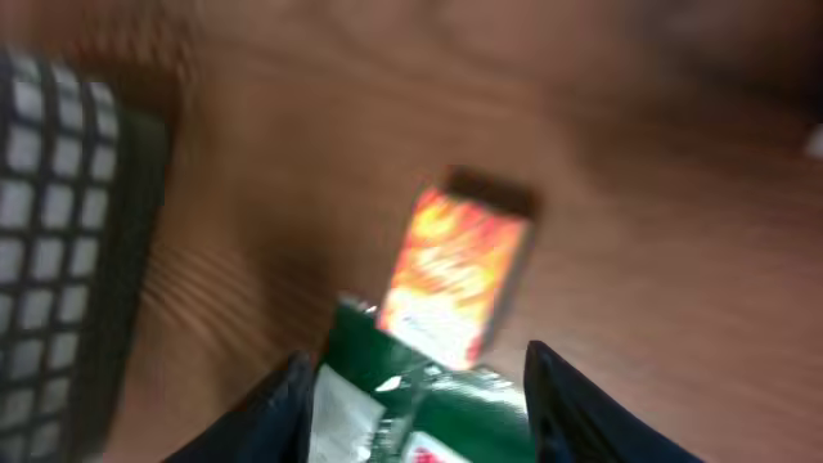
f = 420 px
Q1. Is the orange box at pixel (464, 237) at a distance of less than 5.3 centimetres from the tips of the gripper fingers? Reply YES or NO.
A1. NO

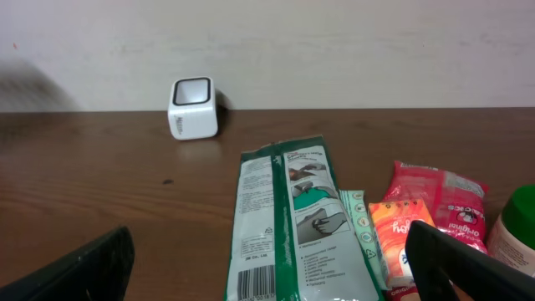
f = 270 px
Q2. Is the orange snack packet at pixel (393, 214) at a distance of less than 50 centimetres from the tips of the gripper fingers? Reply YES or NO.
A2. YES

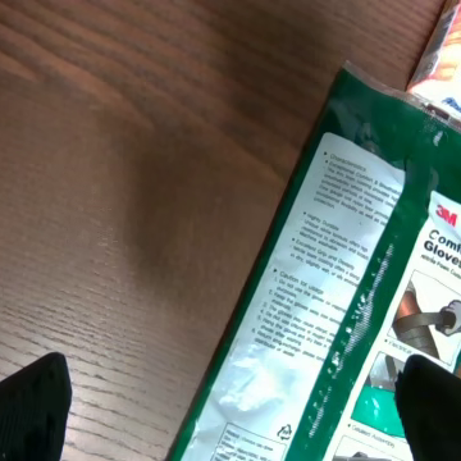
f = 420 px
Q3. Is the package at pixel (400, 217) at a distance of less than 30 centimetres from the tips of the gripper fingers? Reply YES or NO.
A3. YES

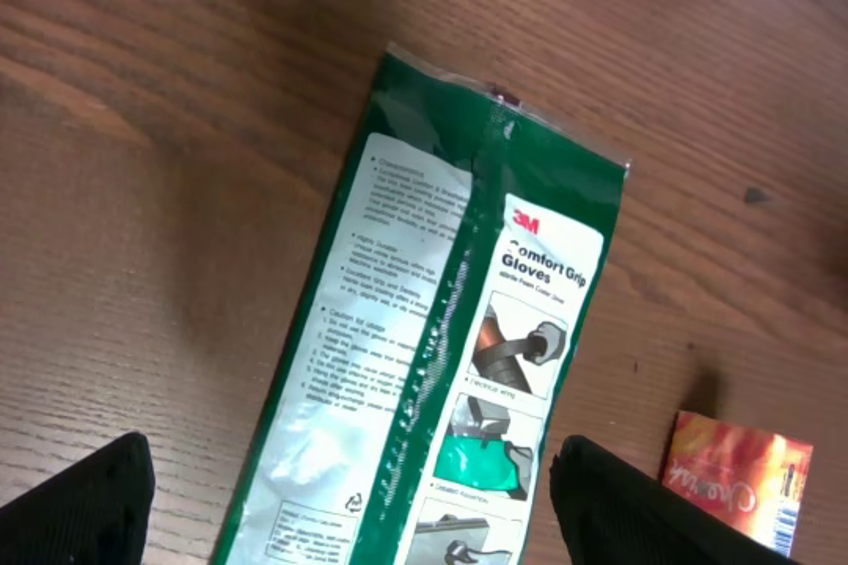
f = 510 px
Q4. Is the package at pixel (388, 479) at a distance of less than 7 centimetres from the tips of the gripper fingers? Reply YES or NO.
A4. NO

